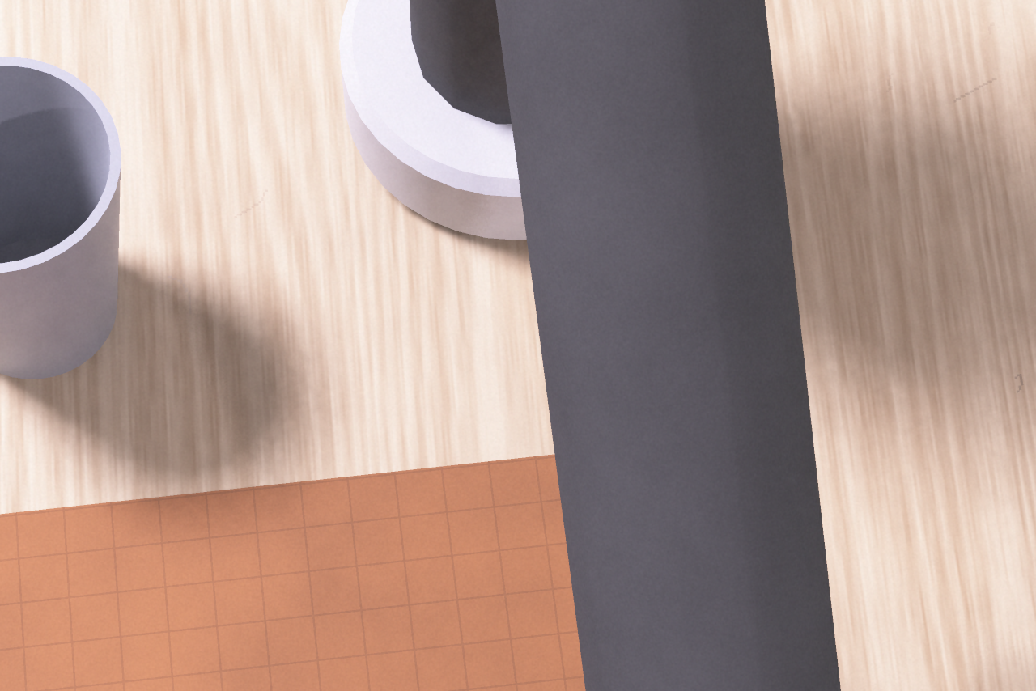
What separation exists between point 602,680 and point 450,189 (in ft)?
0.768

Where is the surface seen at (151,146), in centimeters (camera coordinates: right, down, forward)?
(-11.4, -6.2, 105.5)

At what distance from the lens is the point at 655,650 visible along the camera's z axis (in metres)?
0.810

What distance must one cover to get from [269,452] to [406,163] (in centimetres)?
9.6

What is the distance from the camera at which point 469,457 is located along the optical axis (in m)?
1.008

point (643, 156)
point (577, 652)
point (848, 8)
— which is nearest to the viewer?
point (643, 156)

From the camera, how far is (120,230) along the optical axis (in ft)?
3.419

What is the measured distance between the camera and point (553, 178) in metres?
0.788

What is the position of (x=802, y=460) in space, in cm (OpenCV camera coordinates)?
(6.8, 2.8, 81.2)

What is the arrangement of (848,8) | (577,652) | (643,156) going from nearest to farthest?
(643,156) < (577,652) < (848,8)

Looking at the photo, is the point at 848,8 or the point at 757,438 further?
the point at 848,8

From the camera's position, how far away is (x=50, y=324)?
98.1cm

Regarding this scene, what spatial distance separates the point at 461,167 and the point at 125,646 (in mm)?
173

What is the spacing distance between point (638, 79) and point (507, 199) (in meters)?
0.244

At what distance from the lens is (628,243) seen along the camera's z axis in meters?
0.783

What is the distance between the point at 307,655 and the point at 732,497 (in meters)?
0.219

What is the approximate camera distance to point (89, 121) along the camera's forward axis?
969 millimetres

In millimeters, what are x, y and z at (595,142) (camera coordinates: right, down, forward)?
(18, -47, 778)

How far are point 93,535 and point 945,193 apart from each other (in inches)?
11.05

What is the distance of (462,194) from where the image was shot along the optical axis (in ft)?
3.332

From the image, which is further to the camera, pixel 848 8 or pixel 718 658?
pixel 848 8

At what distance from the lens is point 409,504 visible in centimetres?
100.1
